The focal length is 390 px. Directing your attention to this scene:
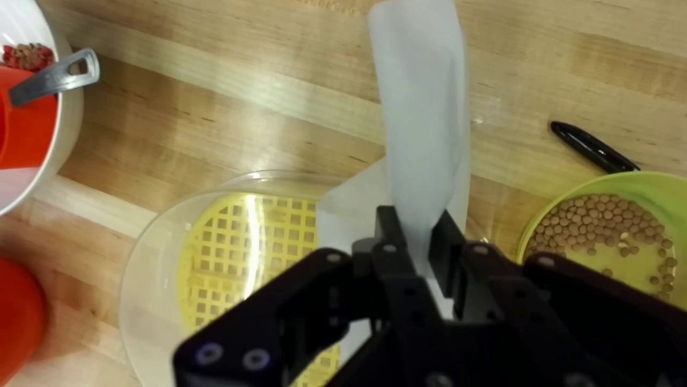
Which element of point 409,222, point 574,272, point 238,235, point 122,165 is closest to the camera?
point 574,272

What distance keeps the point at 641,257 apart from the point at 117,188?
37.7 centimetres

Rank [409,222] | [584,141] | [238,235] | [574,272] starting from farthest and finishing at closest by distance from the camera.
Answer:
[238,235] → [584,141] → [409,222] → [574,272]

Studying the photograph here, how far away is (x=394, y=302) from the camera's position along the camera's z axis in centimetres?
8.9

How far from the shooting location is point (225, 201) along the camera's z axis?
281 mm

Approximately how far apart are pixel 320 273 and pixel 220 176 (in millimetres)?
213

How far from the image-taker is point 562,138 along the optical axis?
0.819 feet

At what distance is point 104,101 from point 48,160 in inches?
3.58

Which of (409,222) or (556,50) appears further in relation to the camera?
(556,50)

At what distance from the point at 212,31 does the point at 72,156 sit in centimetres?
15.7

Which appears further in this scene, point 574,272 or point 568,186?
point 568,186

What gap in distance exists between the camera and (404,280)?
0.098 m

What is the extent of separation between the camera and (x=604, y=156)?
0.798 ft

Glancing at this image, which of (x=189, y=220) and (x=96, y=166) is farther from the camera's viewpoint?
(x=96, y=166)

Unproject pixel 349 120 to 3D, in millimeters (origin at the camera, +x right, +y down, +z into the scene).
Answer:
(4, -52, 278)

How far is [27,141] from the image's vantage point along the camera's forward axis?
0.265 meters

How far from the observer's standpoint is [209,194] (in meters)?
0.291

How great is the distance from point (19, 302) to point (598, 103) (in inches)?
17.51

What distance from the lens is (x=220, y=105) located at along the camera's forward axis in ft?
0.967

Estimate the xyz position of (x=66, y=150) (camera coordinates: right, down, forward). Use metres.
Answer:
(-0.183, -0.029, 0.260)

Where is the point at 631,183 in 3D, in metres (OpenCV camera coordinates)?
(0.166, -0.006, 0.228)

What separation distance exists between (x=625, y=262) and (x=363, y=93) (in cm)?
20.1

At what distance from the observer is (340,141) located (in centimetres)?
28.1
